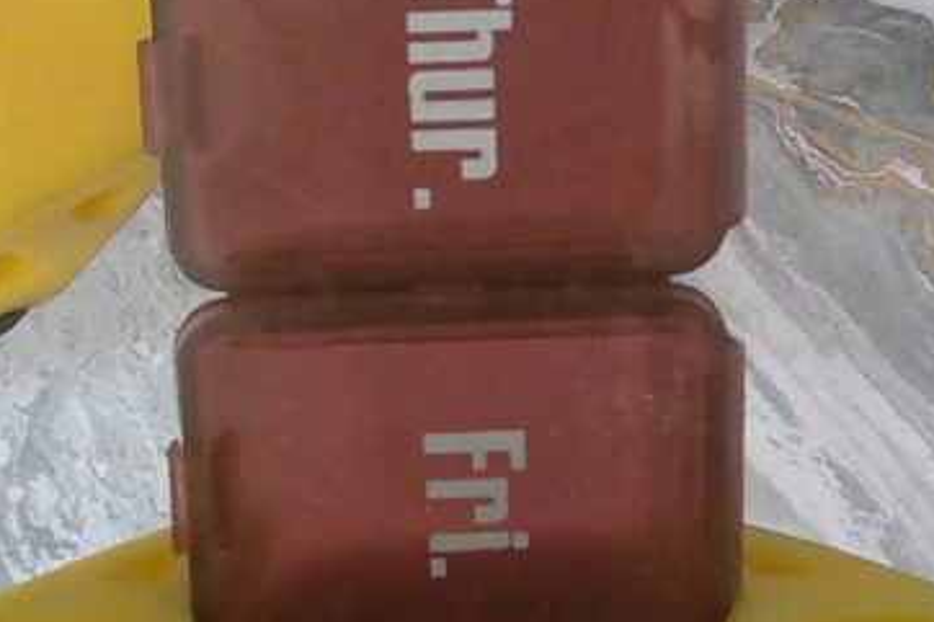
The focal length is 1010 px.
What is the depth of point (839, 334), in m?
0.191
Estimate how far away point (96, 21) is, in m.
0.083
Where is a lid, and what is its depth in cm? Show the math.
Location: (432, 73)
Endpoints: (142, 85), (740, 65)
Span in the image = √((740 − 142)² + (85 − 65)²) = 598 px
True span ≈ 4.0 cm
Distance = focal length × true span / span in the image = 1010 × 4.0 / 598 = 6.8 cm
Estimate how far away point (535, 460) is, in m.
0.069
